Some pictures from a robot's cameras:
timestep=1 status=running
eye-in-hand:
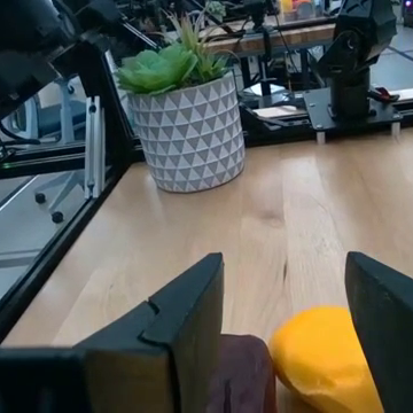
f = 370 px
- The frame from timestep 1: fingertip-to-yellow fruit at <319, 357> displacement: 23 millimetres right, then 88 millimetres down, then 58 millimetres forward.
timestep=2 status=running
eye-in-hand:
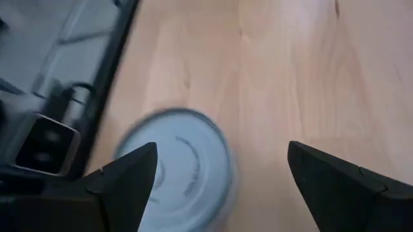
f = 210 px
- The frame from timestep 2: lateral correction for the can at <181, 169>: Left.
